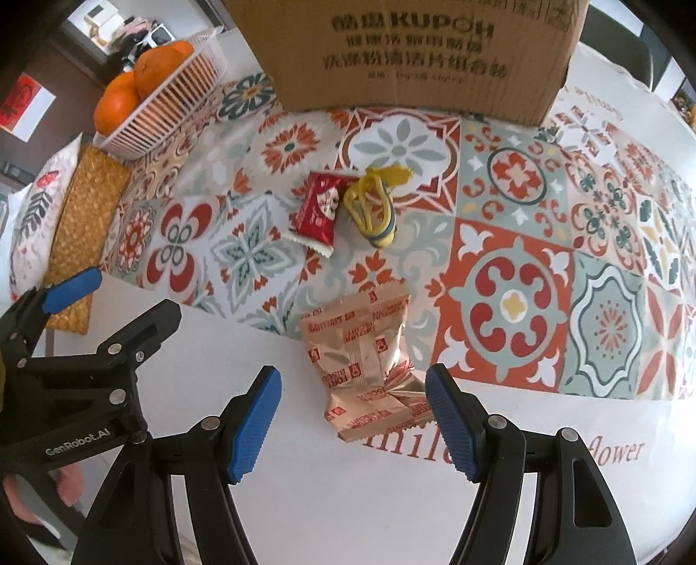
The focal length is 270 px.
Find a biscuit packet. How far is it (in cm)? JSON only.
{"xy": [353, 338], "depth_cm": 13.3}
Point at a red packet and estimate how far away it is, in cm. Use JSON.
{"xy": [315, 222], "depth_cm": 16.1}
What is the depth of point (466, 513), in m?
0.127
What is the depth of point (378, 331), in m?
0.132
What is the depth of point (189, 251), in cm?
20.2
